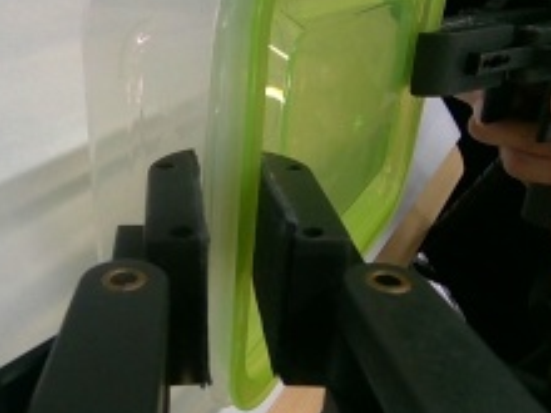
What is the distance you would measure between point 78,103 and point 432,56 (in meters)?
0.131

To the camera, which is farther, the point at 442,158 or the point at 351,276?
the point at 442,158

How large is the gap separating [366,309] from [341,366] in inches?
0.53

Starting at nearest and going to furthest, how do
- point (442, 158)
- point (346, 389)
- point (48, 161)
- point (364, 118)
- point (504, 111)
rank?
point (346, 389)
point (48, 161)
point (364, 118)
point (504, 111)
point (442, 158)

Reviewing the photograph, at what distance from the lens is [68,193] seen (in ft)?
0.546

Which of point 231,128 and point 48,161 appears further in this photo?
point 48,161

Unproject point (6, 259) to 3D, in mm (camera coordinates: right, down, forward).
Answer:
(-75, 15, 142)

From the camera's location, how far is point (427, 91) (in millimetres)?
220

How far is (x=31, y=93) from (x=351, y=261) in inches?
5.22

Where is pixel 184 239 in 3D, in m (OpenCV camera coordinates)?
(-0.014, 0.005, 0.082)

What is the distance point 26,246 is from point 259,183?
0.081 m

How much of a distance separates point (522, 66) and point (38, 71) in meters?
0.182

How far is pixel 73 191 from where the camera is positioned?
168 millimetres

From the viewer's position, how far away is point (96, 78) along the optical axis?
0.178 meters

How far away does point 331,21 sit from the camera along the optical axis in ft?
0.614

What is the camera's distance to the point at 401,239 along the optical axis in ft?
1.196

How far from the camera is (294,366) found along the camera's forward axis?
90 mm

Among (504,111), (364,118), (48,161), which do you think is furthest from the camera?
(504,111)

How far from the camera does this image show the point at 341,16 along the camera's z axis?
0.189 m

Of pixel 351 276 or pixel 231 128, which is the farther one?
pixel 231 128

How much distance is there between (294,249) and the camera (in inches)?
3.30

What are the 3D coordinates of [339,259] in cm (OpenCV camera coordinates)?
(0.9, 0.8, 8.4)

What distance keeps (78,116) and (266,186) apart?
0.106 meters
